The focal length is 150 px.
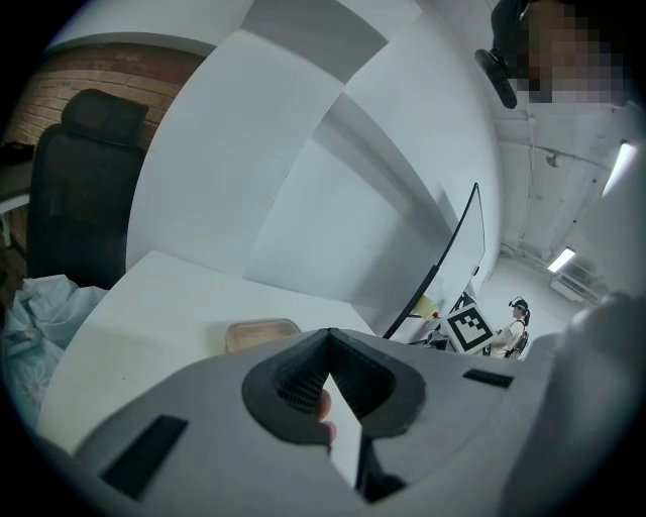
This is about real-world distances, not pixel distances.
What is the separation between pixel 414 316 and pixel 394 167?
0.83m

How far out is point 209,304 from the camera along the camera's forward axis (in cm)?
28.7

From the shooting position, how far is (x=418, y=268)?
3.815 ft

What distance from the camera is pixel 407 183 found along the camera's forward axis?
2.425ft

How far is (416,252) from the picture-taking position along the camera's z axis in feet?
3.50

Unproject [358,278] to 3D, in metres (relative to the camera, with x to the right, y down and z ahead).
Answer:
(0.212, 0.133, 0.916)

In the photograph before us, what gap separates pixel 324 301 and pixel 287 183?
496 mm

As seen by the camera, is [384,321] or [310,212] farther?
[384,321]

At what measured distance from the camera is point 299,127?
0.34 metres

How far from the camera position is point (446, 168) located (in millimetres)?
672

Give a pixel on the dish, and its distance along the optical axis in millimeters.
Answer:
(260, 331), 259 millimeters

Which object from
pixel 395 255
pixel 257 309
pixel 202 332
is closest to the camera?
pixel 202 332

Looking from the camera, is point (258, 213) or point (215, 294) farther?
point (258, 213)

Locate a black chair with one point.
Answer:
[81, 192]

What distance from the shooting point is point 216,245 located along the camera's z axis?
15.03 inches

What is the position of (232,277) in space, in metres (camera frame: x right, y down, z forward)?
(-0.281, 0.064, 0.426)

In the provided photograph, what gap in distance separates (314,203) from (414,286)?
1174 millimetres

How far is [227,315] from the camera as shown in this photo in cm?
29.3

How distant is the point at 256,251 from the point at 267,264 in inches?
2.99
